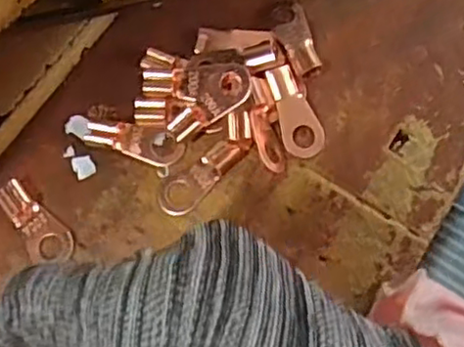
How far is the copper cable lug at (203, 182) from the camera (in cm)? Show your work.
Opposite edges: (161, 209), (250, 144)
True size ≈ 4.7 cm
Size in pixels = √((250 - 161)² + (209 - 144)²) = 110 px
Focal length ≈ 650 px
Distance from the camera = focal length × true size / size in pixels = 650 × 4.7 / 110 = 27.8 cm
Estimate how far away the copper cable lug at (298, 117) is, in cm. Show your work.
Opposite edges: (280, 66), (310, 157)
True size ≈ 4.2 cm
Size in pixels = √((310 - 280)² + (157 - 66)²) = 96 px
Distance from the camera = focal length × true size / size in pixels = 650 × 4.2 / 96 = 28.4 cm
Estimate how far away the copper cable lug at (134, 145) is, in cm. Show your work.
Opposite edges: (88, 123), (182, 156)
True size ≈ 4.3 cm
Size in pixels = √((182 - 88)² + (156 - 123)²) = 100 px
Distance from the camera = focal length × true size / size in pixels = 650 × 4.3 / 100 = 27.9 cm
